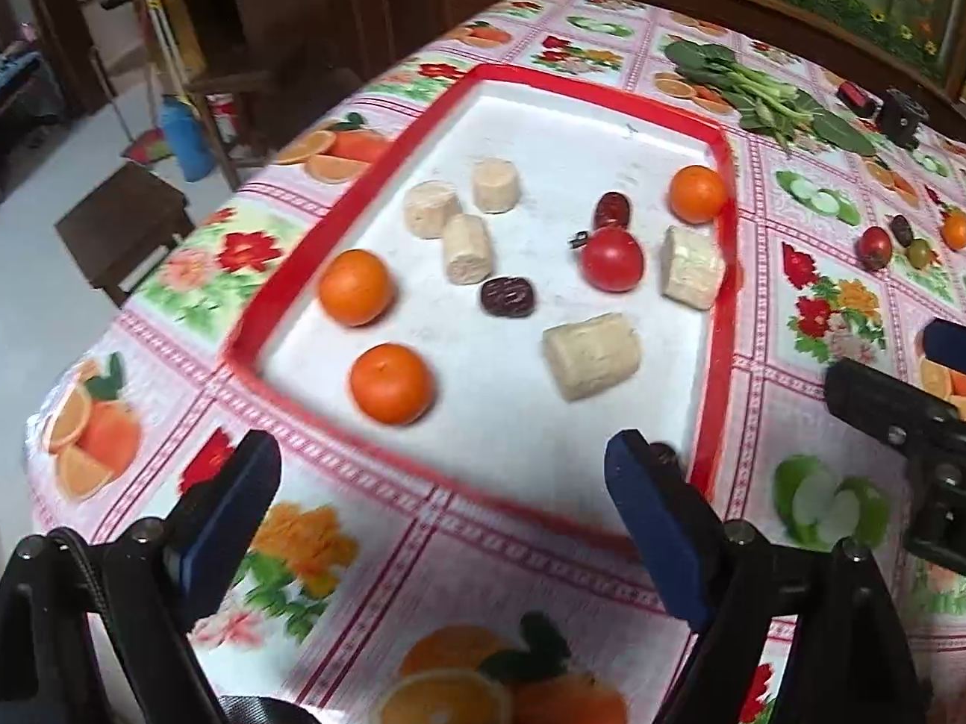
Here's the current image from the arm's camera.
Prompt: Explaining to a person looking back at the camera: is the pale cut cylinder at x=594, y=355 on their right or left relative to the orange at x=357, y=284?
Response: Left

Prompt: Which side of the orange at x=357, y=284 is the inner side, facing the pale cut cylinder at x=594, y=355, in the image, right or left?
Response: Right

